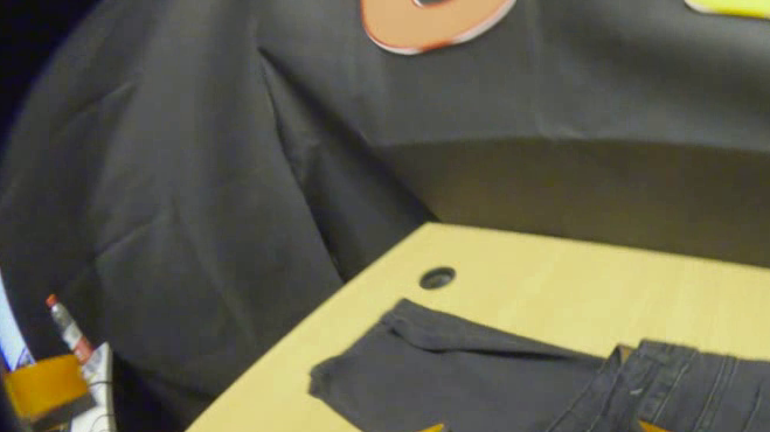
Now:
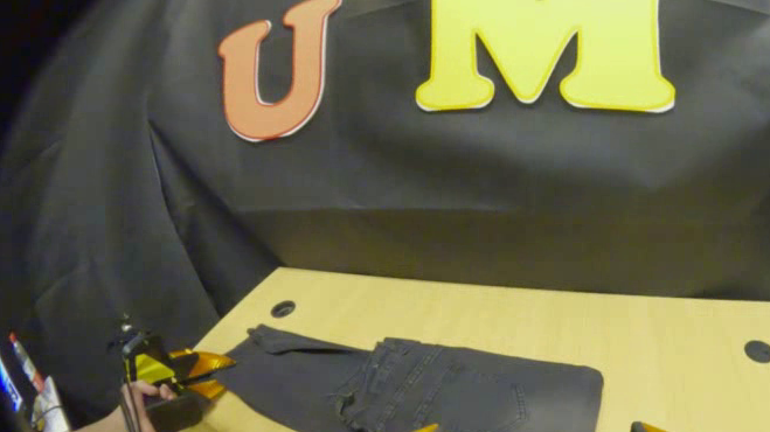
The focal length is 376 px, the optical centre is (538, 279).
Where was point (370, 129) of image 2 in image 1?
[605, 26]
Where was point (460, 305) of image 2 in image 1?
[717, 291]
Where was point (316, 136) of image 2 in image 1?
[510, 39]
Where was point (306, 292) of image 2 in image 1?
[472, 257]
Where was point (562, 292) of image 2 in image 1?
out of view
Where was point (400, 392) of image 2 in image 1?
out of view
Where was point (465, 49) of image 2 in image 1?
out of view
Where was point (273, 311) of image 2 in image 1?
[422, 280]
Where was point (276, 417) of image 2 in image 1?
out of view
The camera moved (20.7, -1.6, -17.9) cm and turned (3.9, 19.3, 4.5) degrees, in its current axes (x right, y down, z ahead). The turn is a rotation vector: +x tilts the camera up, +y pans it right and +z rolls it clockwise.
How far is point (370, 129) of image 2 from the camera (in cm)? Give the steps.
In image 1: (605, 26)
Lens distortion: too large to triangulate
Depth by eye ≈ 52.3 cm
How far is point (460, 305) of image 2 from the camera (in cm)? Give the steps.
In image 1: (717, 291)
Lens distortion: too large to triangulate
Depth by eye ≈ 66.0 cm
